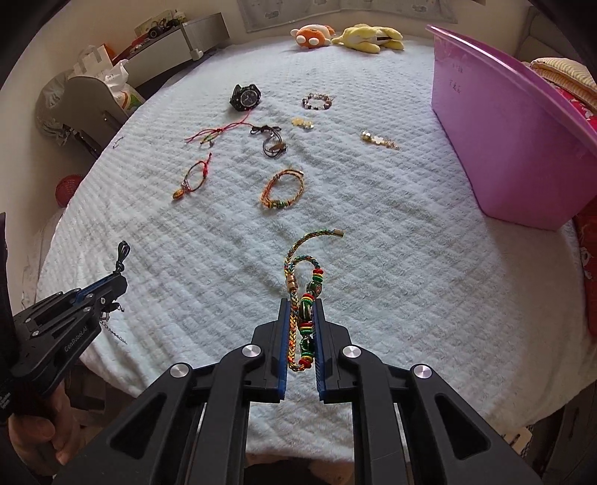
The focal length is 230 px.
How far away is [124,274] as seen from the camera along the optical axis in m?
0.263

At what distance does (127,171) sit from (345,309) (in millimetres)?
545

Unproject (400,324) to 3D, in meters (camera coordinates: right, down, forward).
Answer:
(0.092, 0.063, 0.189)

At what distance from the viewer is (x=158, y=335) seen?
0.214 metres

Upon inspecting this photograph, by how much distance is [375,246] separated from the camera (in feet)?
0.747

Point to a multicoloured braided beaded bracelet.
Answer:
(304, 261)

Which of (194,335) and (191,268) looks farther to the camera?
(191,268)

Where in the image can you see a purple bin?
(504, 123)

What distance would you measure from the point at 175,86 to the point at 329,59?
1.987 ft

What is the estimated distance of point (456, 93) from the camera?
0.687 ft

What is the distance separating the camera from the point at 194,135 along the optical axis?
0.391 m

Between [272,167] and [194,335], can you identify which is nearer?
[194,335]

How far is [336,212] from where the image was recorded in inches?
9.81

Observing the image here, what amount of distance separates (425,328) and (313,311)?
0.444ft

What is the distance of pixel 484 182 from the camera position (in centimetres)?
20.4

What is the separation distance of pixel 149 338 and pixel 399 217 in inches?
12.64

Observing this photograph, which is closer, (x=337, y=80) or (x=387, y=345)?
(x=387, y=345)

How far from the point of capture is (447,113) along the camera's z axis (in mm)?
268

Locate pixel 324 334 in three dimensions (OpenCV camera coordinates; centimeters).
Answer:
(1.0, 3.2, 8.9)
